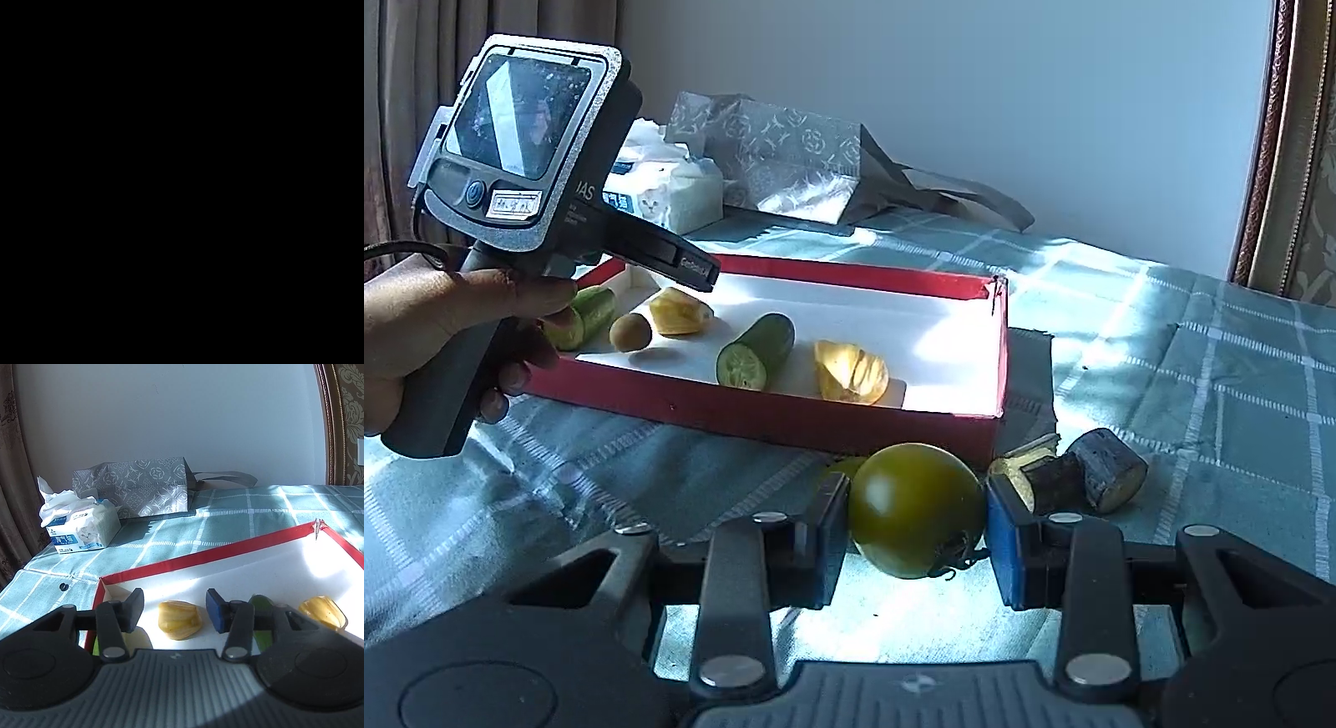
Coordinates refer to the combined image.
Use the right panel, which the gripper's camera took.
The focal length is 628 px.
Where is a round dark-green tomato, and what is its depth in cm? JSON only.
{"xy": [917, 508], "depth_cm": 12.2}
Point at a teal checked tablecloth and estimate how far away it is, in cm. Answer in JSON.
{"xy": [1297, 468], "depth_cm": 33.3}
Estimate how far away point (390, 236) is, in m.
0.779
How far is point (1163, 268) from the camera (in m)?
0.670
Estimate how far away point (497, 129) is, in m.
0.198
